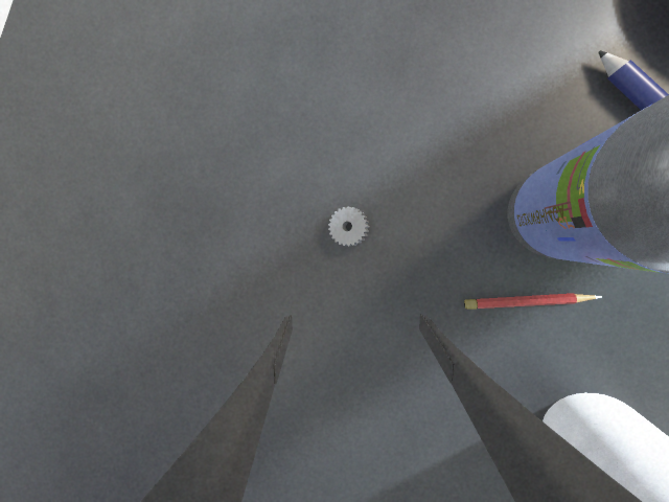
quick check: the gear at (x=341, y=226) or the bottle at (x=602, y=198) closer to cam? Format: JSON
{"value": "bottle"}
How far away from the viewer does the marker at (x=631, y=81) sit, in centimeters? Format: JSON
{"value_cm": 17.8}
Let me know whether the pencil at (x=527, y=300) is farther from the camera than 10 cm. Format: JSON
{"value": true}
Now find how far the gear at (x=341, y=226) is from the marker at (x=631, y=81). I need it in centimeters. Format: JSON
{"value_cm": 21.1}
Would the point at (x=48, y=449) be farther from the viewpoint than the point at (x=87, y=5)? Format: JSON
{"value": true}
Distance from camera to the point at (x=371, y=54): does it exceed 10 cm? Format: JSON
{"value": true}
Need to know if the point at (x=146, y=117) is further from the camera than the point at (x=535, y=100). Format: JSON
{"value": true}
